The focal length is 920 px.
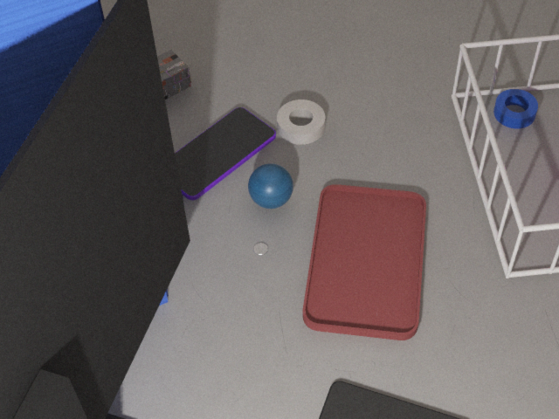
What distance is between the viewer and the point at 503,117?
48.70 inches

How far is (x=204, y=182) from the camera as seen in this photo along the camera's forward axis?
3.903ft

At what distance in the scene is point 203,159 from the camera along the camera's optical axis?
3.982ft

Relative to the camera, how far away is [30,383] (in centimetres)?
72.1

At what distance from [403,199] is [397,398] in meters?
0.274

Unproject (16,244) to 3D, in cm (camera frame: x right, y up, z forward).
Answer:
(-18.3, -2.5, 64.5)

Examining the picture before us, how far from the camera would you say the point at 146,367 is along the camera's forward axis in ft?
3.415

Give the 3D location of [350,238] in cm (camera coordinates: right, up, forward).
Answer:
(8.8, -3.6, 113.6)

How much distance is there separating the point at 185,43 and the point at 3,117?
2.028 feet

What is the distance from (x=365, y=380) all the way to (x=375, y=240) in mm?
188

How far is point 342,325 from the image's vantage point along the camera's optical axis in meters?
1.063

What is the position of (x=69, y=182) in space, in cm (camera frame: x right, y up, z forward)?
(-15.9, 2.0, 70.2)

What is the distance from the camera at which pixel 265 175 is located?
1132 millimetres

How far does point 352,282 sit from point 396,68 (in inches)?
14.60

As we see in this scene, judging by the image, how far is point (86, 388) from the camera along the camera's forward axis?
837 millimetres

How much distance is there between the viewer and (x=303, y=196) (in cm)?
118.2

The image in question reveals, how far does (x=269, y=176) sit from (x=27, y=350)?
0.487 metres
